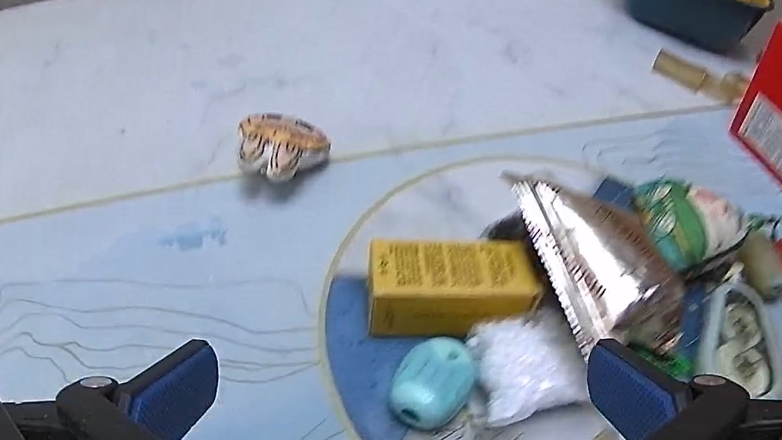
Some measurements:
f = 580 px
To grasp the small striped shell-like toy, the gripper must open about 5 cm.
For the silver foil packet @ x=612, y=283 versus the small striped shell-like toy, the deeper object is the small striped shell-like toy.
